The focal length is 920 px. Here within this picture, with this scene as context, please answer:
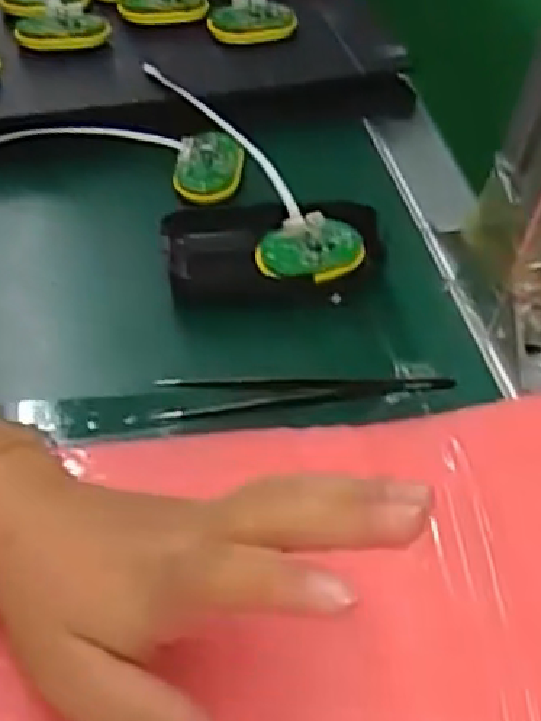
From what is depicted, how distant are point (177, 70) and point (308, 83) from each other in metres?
0.077

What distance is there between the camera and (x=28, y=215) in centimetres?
50.2

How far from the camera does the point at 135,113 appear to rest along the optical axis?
0.506m

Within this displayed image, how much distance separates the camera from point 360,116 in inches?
22.38

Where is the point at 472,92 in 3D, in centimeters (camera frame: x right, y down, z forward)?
(25.5, -34.0, 115.0)

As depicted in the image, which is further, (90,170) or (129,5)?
(129,5)

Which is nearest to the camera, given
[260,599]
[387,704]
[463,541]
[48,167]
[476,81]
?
[260,599]

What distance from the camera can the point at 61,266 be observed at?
50.6cm

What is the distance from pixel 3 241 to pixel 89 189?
2.20 inches

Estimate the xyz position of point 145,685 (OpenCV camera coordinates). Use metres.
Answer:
(-0.035, 0.090, 0.264)

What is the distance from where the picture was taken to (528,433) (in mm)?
407

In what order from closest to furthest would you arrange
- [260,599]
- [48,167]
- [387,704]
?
[260,599]
[387,704]
[48,167]

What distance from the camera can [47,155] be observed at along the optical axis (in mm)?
494

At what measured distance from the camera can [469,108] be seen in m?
1.175

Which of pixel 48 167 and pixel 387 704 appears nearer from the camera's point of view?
pixel 387 704

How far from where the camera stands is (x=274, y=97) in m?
0.533

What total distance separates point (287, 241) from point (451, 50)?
742mm

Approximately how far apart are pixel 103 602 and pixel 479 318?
26.0cm

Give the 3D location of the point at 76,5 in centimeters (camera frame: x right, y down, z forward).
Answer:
(-12.0, -21.9, 54.2)

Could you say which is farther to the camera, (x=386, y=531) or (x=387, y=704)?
(x=387, y=704)

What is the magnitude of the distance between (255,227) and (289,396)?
0.097 meters

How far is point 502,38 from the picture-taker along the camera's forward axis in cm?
108.1

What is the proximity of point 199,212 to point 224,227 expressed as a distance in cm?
1.6
